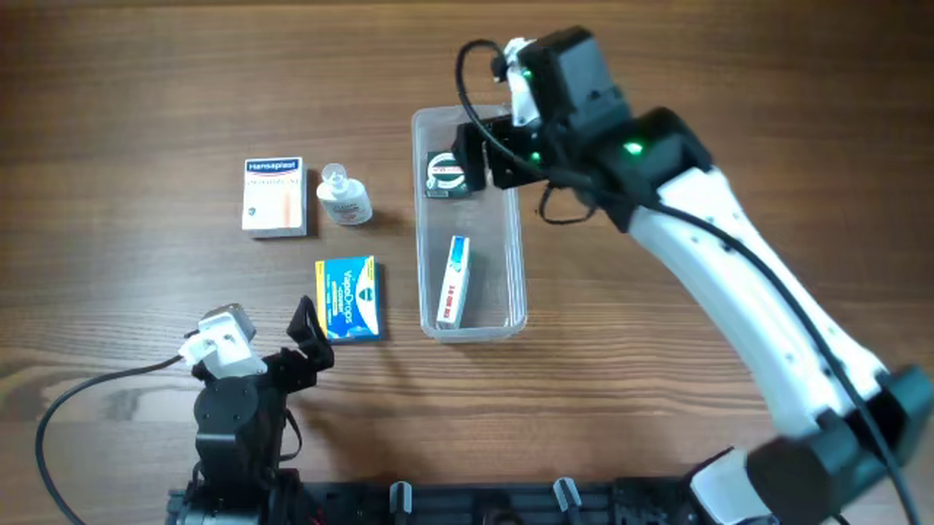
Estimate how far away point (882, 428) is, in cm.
45.3
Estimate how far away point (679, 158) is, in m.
0.47
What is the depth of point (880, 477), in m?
0.45
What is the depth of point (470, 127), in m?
0.63
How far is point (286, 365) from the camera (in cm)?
70.5
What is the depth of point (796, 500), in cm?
44.0
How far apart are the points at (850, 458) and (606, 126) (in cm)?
28.3
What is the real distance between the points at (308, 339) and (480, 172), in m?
0.26
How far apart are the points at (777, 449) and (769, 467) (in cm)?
3.0
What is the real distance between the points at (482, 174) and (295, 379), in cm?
30.4
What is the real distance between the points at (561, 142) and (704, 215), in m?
0.15
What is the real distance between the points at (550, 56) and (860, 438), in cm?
34.5
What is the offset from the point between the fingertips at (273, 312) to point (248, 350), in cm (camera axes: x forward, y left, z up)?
-7.4, 0.5, -3.5
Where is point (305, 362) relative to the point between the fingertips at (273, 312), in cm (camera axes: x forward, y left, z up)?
-5.2, -5.1, -5.1
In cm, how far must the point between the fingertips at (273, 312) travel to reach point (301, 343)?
9.0
